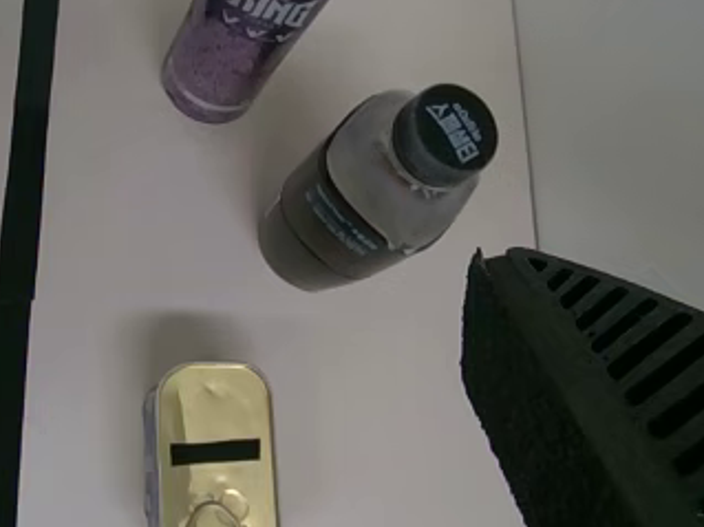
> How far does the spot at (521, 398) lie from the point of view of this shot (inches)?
Approx. 3.7 in.
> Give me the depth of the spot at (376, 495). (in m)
Approx. 0.475 m.
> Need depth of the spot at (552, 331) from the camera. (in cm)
Approx. 9.4 cm.
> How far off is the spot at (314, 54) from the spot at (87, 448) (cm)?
Approx. 26.9 cm.
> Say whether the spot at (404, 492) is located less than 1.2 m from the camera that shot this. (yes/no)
Yes.
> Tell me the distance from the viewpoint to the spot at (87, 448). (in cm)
Approx. 41.9 cm.
